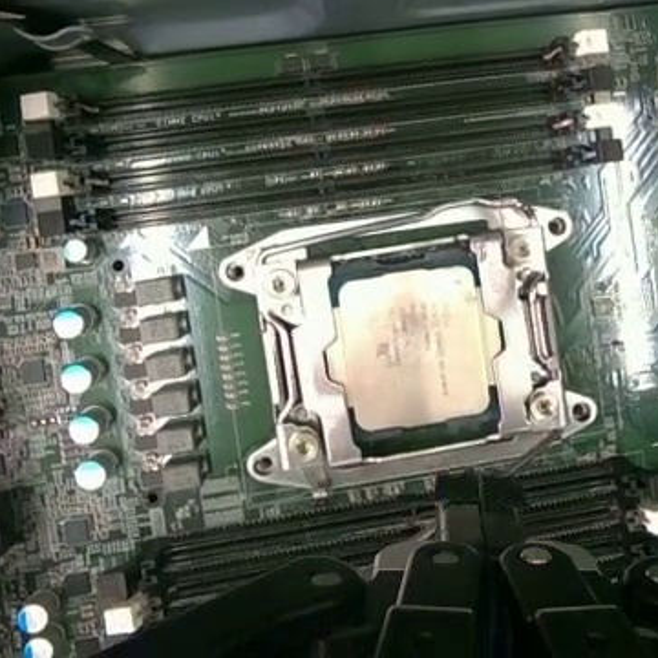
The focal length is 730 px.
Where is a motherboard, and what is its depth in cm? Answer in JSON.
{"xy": [189, 315], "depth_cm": 20.7}
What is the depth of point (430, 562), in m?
0.108
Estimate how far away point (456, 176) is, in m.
0.214
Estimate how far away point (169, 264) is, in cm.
20.6
